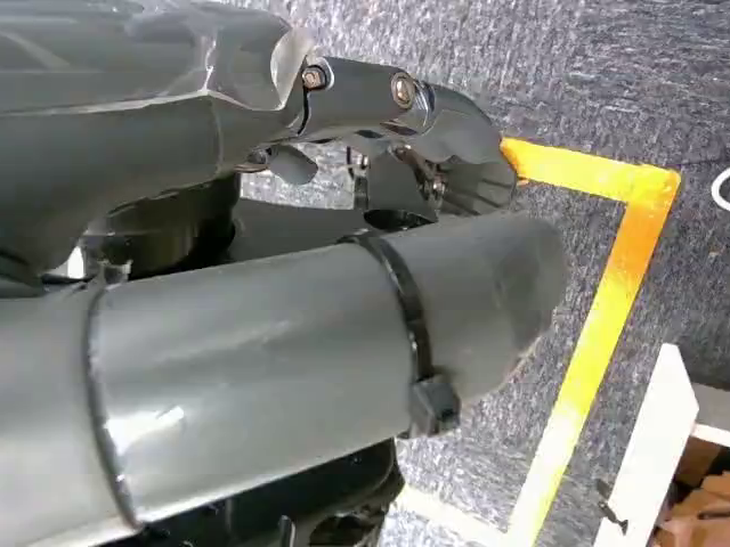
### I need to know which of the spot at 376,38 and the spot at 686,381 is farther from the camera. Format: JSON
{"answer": "spot at 376,38"}

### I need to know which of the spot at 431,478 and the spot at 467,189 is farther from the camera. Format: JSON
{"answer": "spot at 431,478"}

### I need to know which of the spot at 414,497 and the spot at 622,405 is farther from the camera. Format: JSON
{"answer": "spot at 414,497"}

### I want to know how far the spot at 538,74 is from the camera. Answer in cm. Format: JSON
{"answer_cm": 58.1}

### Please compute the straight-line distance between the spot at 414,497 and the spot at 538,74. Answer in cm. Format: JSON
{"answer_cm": 71.7}

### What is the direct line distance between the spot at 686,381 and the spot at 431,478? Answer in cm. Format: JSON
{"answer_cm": 46.2}

